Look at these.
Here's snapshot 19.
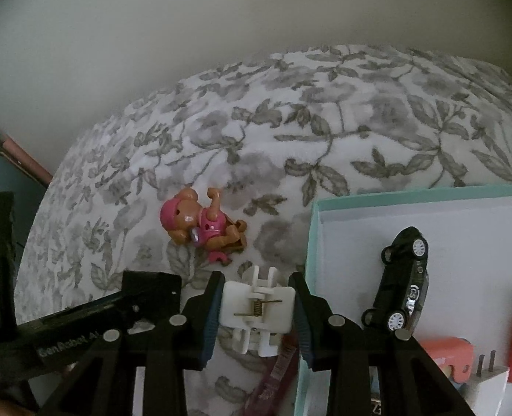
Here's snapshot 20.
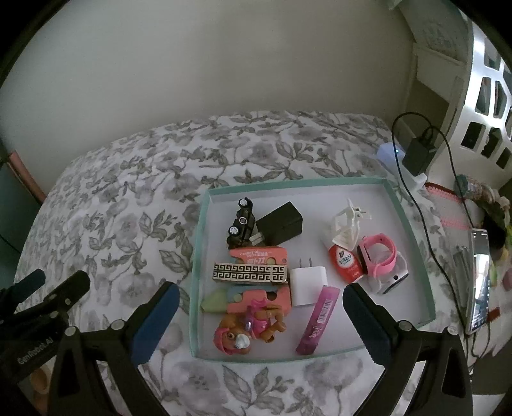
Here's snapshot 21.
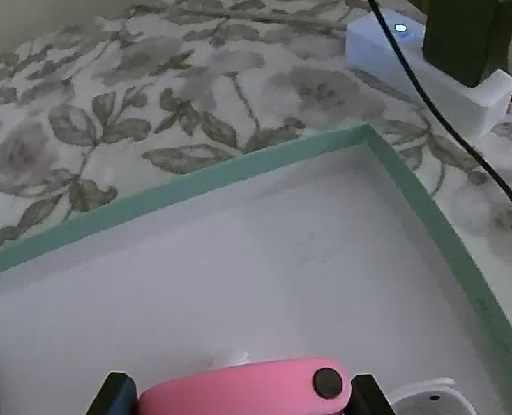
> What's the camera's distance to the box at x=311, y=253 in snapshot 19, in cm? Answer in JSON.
{"answer_cm": 13}
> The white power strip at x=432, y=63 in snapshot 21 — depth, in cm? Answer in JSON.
{"answer_cm": 24}
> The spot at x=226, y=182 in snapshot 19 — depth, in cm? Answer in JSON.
{"answer_cm": 22}
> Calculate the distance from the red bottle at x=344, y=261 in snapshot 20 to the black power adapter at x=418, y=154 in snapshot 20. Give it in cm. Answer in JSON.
{"answer_cm": 24}
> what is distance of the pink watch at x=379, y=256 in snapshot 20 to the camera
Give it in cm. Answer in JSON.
{"answer_cm": 22}
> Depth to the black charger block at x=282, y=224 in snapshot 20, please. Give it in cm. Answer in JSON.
{"answer_cm": 23}
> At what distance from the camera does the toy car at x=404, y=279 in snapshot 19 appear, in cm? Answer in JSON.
{"answer_cm": 10}
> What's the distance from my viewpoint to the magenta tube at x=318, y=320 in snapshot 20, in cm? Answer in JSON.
{"answer_cm": 17}
